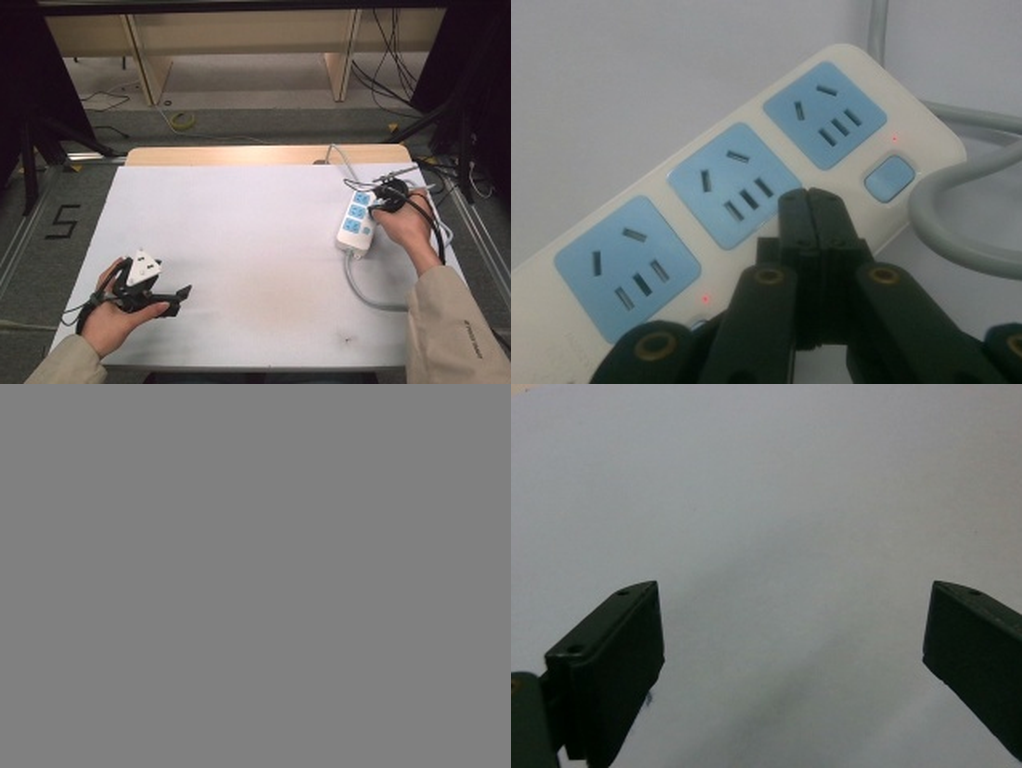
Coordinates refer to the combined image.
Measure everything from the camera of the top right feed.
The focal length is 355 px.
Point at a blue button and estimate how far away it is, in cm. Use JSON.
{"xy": [889, 177], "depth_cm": 12.0}
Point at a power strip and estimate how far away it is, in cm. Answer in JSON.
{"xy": [699, 212], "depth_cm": 11.3}
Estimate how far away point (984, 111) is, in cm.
15.4
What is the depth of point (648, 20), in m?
0.173
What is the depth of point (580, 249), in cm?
10.8
